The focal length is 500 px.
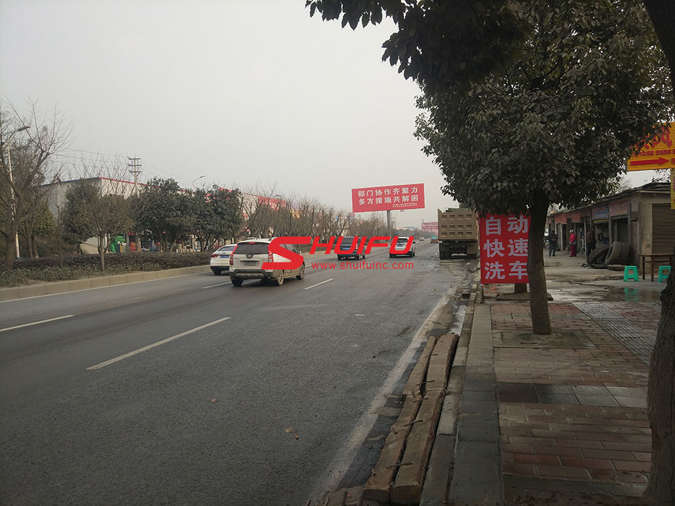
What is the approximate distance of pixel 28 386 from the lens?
5643mm

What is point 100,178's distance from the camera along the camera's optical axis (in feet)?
81.7

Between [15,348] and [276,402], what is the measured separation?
501cm

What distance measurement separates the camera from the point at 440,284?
17.1 m

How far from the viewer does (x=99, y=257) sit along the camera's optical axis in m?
22.9

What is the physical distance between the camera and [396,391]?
5464 millimetres

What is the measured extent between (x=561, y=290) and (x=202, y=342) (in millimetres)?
9779

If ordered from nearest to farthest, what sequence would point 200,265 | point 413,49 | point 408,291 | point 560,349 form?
point 413,49, point 560,349, point 408,291, point 200,265

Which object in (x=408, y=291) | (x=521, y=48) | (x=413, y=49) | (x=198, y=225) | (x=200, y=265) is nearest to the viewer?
(x=413, y=49)

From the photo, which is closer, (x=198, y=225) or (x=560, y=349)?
(x=560, y=349)

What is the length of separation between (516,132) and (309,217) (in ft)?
174

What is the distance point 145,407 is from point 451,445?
2970 millimetres

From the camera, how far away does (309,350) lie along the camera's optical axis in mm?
7395

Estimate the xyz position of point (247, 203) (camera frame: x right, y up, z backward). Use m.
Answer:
(-7.94, 4.36, -44.19)

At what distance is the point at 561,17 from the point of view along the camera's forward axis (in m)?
6.42

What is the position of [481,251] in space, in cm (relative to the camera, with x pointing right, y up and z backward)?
(294, 3, -1023)

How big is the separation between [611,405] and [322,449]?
257cm

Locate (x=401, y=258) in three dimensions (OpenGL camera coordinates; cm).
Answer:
(448, -38, -3528)

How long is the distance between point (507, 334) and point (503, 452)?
14.0 feet

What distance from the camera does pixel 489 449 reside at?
3.62m

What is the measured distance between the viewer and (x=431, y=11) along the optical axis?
4.28 m

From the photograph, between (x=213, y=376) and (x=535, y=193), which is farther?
(x=535, y=193)
